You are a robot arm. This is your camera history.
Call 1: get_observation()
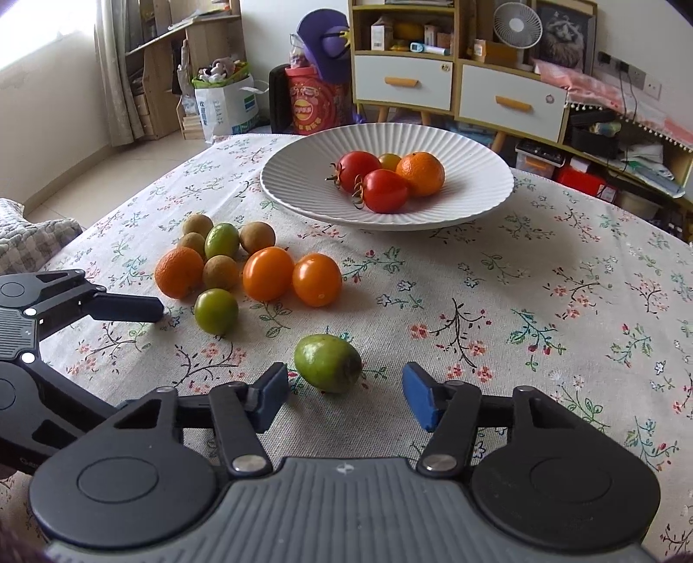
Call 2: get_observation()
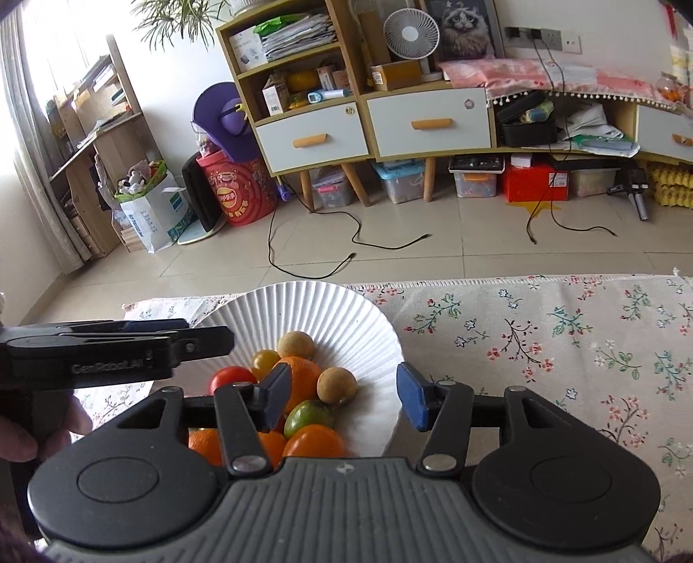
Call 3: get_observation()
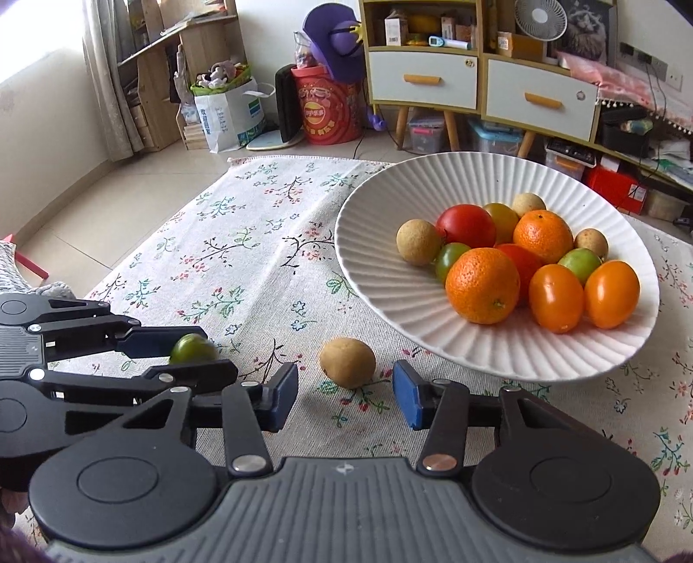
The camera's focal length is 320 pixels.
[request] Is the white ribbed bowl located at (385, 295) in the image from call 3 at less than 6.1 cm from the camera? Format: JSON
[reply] {"estimate": false}
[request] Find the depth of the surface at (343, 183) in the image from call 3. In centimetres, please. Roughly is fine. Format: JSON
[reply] {"estimate_cm": 29}
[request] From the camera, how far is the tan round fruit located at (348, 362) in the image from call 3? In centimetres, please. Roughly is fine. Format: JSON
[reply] {"estimate_cm": 15}
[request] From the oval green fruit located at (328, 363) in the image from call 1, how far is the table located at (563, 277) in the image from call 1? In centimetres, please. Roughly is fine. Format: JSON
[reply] {"estimate_cm": 19}
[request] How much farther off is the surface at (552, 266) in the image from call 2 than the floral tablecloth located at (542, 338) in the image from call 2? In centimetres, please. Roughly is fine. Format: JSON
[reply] {"estimate_cm": 47}
